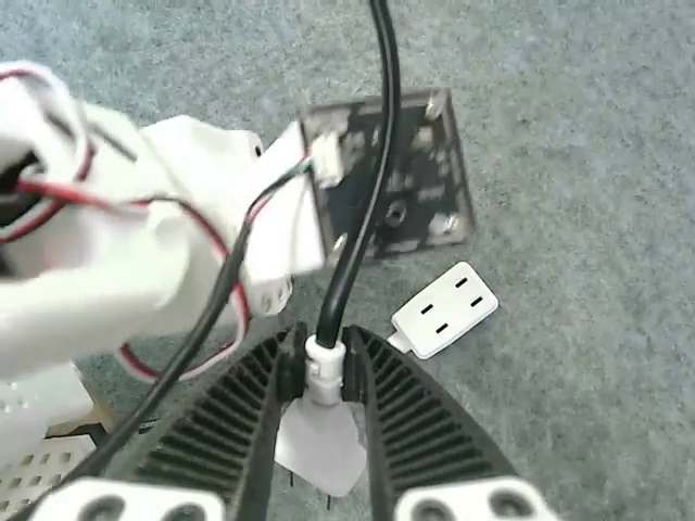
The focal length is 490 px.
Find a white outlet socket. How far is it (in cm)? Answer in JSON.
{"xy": [447, 310], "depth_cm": 24.5}
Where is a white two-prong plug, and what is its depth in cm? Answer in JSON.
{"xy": [318, 434], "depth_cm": 13.1}
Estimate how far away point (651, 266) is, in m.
0.277
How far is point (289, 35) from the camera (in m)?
0.291
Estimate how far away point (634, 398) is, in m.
0.263
